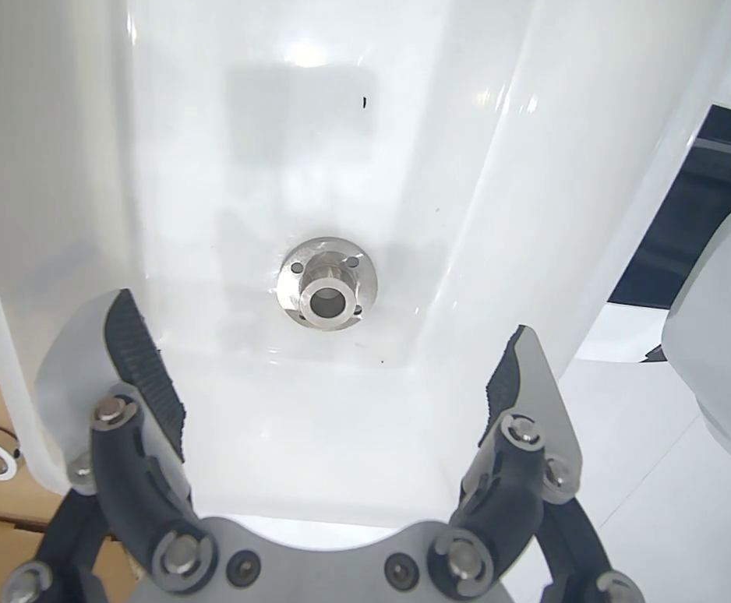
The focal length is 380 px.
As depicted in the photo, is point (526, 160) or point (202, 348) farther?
point (202, 348)

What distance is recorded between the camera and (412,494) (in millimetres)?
178

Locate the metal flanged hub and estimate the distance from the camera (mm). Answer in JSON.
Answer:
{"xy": [328, 286], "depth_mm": 189}

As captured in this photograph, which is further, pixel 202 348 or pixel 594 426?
pixel 594 426

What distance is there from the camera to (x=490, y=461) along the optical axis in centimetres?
8.4

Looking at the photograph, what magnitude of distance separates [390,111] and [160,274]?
0.15 m

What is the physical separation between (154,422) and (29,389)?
3.40 inches

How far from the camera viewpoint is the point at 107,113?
157mm

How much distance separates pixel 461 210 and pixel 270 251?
10.5cm

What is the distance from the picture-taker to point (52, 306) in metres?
0.13

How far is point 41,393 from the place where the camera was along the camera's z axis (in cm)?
8.0

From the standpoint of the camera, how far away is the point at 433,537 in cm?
6.4

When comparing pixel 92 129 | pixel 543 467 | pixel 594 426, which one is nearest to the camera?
pixel 543 467

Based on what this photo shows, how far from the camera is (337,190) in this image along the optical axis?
19.0 centimetres

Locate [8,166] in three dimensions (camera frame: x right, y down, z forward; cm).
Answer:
(-11.0, -4.2, 9.9)

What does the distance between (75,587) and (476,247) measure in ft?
0.69

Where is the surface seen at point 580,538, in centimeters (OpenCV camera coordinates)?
(4.4, 4.8, 7.7)

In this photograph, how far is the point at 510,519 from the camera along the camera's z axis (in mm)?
71
